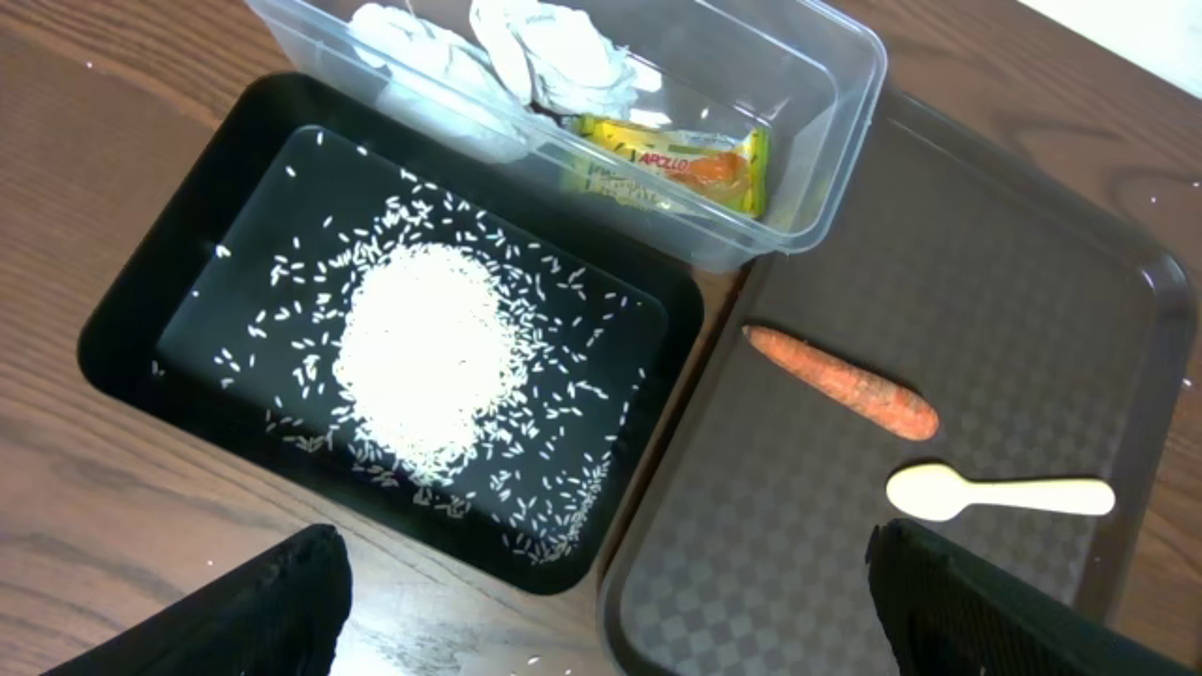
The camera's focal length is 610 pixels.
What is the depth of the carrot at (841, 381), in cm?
39.3
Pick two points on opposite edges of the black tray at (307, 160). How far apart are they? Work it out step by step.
Physical span ≈ 27.7 cm
Edges: (163, 214), (645, 443)
Span in pixels = √((645 − 163)² + (443 − 214)²) = 534 px
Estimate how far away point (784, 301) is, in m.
0.389
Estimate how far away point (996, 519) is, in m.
0.389
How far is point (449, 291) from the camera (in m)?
0.353
